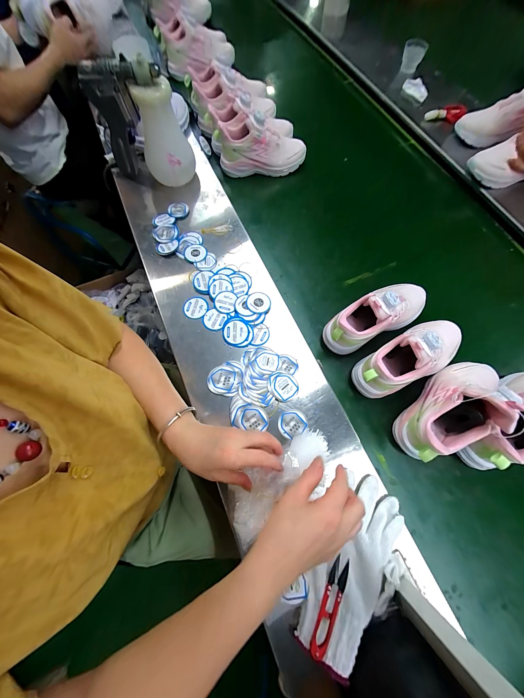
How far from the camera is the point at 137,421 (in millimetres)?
291

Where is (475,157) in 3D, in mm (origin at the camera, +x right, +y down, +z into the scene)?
(477, -428, 525)

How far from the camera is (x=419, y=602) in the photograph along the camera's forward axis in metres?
0.282

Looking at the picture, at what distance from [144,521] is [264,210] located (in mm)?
717

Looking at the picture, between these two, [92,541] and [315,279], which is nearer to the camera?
[92,541]

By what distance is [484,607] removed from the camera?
1.111 ft

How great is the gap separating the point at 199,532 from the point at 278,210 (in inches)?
29.03

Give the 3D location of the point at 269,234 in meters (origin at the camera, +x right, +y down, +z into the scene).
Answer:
(0.018, -0.278, 0.571)

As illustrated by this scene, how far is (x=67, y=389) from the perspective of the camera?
8.57 inches

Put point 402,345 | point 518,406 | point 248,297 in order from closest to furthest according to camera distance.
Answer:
point 518,406 < point 402,345 < point 248,297

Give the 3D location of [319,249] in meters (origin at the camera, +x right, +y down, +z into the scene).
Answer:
(0.133, -0.232, 0.548)

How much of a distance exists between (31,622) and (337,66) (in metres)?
1.226

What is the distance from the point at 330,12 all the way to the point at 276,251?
85.7cm

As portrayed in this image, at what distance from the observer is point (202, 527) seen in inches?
17.64

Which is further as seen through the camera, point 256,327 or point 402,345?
point 256,327

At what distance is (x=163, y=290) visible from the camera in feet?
1.595

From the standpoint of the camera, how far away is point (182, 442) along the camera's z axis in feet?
0.980

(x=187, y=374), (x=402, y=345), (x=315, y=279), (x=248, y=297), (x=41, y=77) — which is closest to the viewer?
(x=402, y=345)

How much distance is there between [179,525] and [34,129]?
1.142 meters

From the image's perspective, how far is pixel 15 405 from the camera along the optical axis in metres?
0.186

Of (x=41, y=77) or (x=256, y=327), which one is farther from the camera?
(x=41, y=77)

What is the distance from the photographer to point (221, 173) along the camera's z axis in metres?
0.611

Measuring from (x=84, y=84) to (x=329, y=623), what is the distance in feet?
3.034
